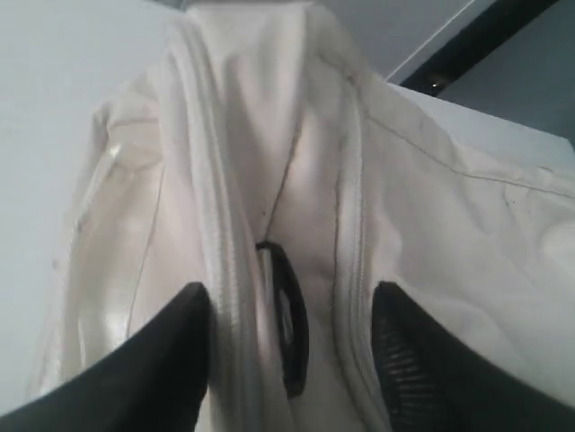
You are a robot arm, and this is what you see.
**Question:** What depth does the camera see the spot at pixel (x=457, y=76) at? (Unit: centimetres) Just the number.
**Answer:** 118.0

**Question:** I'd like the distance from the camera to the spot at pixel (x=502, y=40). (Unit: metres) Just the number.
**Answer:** 1.090

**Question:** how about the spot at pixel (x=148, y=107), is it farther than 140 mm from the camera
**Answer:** Yes

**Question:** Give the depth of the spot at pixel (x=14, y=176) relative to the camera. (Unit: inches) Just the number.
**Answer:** 10.6

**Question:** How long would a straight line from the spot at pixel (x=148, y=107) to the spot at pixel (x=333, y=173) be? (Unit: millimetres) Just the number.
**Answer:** 149

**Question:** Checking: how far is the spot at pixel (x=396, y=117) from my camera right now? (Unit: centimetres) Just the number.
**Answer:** 26.9

